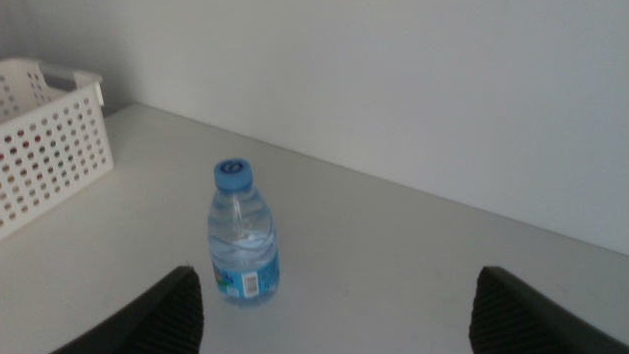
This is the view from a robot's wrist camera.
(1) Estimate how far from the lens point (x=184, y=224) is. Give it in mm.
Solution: approx. 573mm
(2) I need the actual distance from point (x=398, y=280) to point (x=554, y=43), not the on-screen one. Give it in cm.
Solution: approx. 28.7cm
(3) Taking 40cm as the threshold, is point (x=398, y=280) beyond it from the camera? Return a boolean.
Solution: true
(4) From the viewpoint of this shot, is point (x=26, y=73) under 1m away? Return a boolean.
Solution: true
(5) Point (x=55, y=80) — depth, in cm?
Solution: approx. 65.8cm
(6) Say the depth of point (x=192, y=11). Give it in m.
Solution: approx. 0.651m
